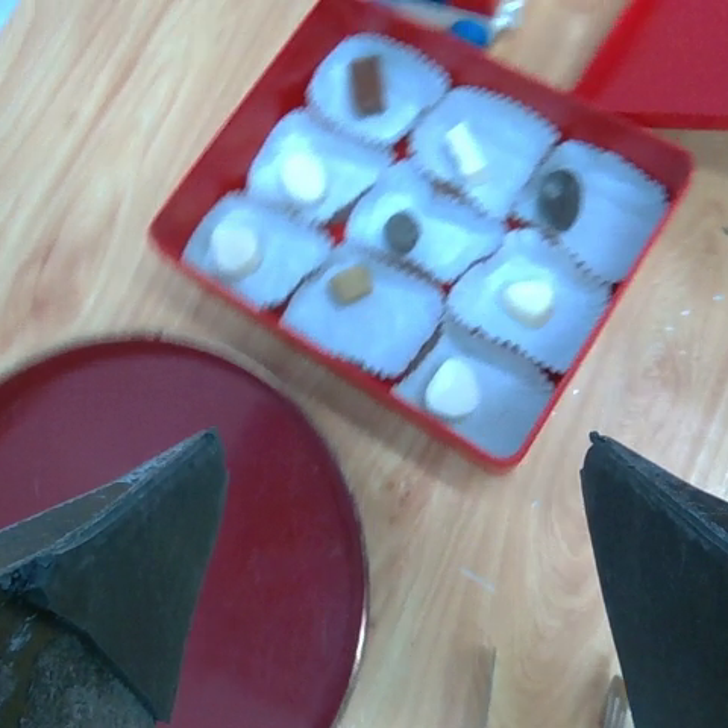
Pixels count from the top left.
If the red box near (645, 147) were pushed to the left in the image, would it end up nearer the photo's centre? yes
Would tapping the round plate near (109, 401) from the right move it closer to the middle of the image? no
